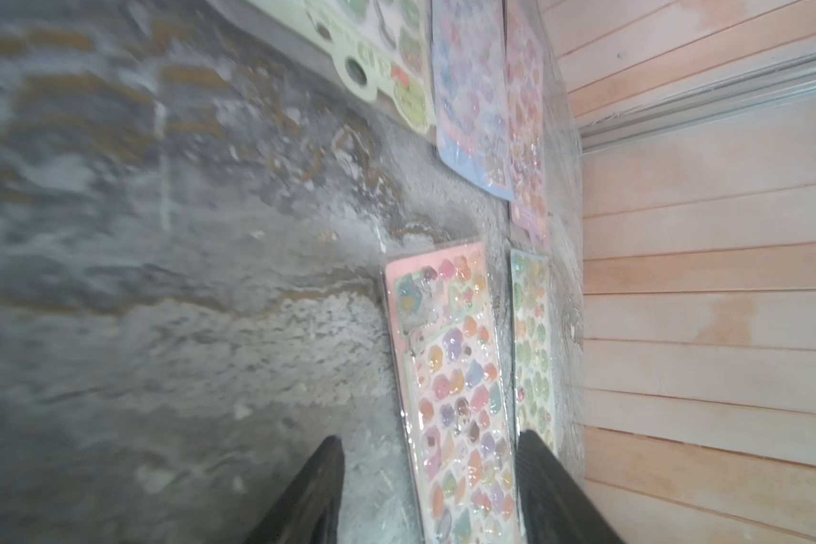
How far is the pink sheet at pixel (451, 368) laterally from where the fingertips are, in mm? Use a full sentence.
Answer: To line the gripper up with the pink sheet at pixel (451, 368), it needs to move 10 millimetres to the right.
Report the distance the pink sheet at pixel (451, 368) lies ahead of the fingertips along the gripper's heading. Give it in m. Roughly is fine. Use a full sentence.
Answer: Along where the gripper points, the separation between its tips and the pink sheet at pixel (451, 368) is 0.06 metres.
